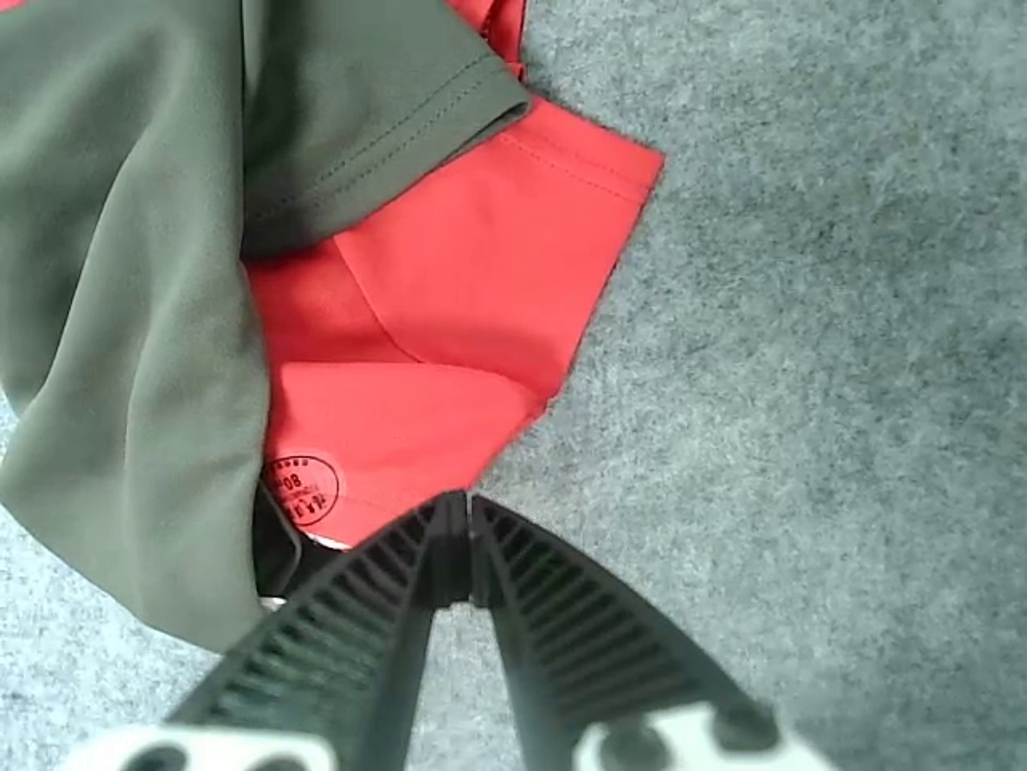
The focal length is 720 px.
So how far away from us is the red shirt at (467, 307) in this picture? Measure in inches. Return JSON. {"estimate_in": 9.4}
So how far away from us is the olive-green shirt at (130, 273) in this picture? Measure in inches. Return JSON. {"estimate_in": 8.1}
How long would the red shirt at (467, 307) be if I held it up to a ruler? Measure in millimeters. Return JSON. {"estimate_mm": 135}
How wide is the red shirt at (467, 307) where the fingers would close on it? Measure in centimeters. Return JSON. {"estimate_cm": 8.2}
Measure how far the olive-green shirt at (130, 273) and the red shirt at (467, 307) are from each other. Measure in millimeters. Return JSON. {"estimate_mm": 99}
